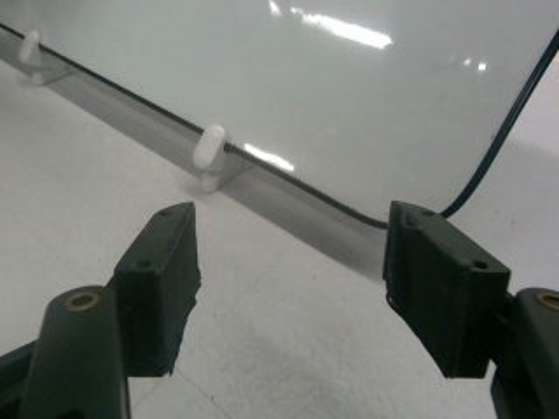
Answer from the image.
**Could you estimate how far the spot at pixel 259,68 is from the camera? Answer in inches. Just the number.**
7.2

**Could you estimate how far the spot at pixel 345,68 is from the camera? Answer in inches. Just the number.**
6.6

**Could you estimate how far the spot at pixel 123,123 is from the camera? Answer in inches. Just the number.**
9.5

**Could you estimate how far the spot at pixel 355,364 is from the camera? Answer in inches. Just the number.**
5.9

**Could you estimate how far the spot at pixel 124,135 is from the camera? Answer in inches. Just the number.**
9.2

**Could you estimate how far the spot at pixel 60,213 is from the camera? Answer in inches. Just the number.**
7.3

